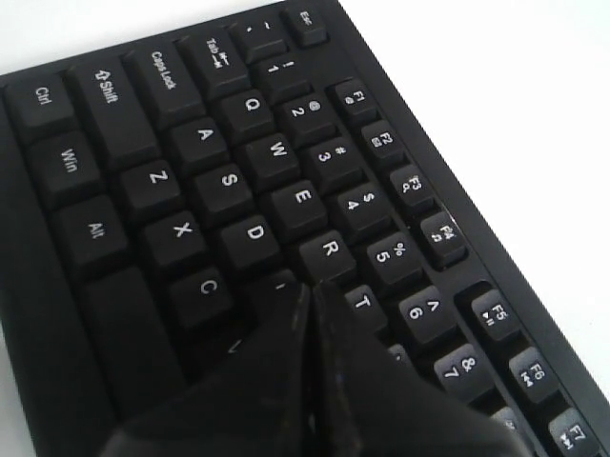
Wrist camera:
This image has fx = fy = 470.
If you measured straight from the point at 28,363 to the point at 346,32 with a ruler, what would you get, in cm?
approx 15.1 cm

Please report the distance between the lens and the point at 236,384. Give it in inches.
The point at 236,384 sits about 2.7 in away.

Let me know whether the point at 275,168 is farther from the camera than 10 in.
No.

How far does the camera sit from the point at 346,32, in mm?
Maybe 181 mm.

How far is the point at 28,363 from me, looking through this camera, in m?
Looks like 0.122 m.

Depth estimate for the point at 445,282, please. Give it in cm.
Its depth is about 14.8 cm.

